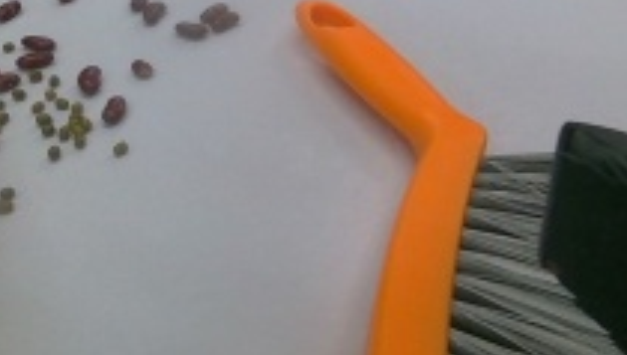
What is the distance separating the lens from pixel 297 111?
0.234 m

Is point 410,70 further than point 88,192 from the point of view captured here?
Yes

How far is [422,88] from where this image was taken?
22.5cm

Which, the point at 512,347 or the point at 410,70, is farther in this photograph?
the point at 410,70

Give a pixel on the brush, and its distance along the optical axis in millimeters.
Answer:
(422, 195), 179 millimeters

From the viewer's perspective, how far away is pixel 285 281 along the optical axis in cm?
17.6

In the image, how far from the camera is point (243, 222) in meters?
0.190

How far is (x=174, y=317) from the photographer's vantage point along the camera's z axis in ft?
0.536

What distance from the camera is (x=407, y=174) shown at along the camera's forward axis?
212 millimetres

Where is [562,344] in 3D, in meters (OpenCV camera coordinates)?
(0.056, 0.038, 0.169)

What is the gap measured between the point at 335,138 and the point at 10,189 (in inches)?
4.23

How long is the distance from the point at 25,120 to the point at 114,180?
1.96 inches

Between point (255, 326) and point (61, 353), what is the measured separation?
0.156 ft

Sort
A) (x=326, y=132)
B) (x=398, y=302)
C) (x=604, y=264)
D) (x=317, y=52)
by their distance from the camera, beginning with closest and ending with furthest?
(x=604, y=264) → (x=398, y=302) → (x=326, y=132) → (x=317, y=52)

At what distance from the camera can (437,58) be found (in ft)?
0.878

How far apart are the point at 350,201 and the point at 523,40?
5.03 inches

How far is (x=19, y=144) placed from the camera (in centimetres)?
20.7

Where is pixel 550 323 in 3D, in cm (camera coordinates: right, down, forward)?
(5.5, 3.4, 17.4)
